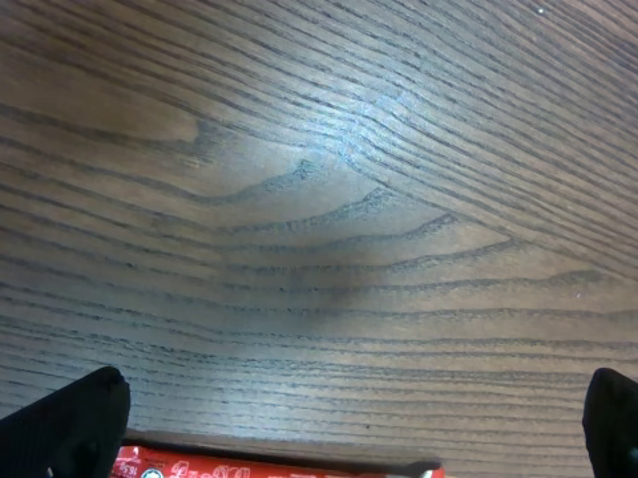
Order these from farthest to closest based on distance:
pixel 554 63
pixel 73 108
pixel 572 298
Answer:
pixel 572 298 → pixel 554 63 → pixel 73 108

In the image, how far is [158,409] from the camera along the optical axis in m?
0.17

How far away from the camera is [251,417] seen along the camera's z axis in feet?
0.58

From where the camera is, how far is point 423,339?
184 mm

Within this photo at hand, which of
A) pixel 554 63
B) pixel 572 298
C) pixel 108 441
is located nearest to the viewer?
pixel 108 441

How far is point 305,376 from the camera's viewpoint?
0.18 metres

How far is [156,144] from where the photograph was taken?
0.477 ft

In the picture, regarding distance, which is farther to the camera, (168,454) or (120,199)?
(168,454)

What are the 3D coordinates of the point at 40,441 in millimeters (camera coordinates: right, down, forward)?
(-43, 32, 70)

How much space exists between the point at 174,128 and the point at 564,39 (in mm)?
149

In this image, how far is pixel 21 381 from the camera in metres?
0.16

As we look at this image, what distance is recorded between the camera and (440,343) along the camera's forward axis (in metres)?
0.19

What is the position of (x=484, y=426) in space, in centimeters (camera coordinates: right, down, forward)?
(8.0, 9.2, 20.3)

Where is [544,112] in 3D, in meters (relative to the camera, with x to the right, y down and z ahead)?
(0.091, -0.051, 0.167)

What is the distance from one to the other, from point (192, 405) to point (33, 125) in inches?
4.42

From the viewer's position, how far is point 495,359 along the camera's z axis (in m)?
0.19

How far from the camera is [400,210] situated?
6.55 inches

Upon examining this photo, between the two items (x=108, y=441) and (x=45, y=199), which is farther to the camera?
(x=45, y=199)

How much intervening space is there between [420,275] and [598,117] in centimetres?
10.0

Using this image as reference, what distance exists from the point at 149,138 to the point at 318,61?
0.06 m

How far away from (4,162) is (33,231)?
0.074ft

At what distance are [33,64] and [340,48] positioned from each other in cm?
9.4

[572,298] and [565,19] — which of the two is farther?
[572,298]
